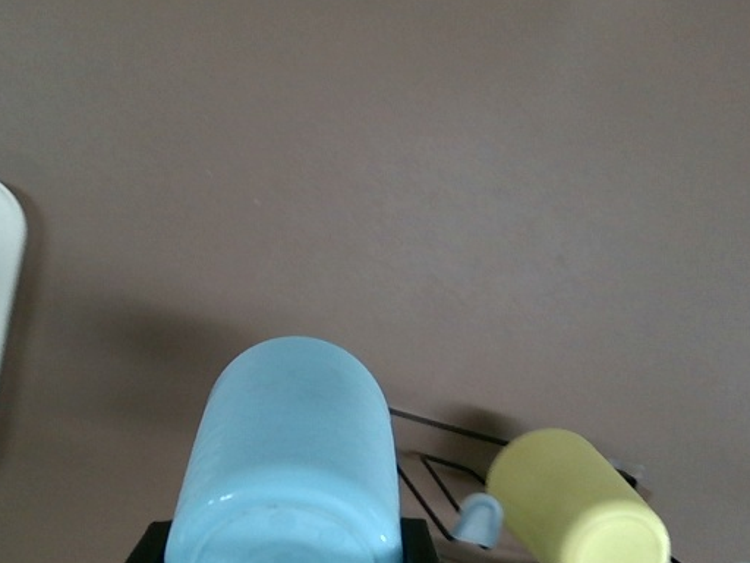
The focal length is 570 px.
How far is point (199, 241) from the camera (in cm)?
39.7
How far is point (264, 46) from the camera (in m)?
0.382
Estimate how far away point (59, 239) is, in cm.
38.8
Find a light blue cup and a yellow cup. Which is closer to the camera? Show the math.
Light blue cup: pixel (283, 557), depth: about 13.0 cm
Yellow cup: pixel (586, 525), depth: about 27.4 cm
Compare the depths: 13.0 < 27.4
Closer to the camera: light blue cup
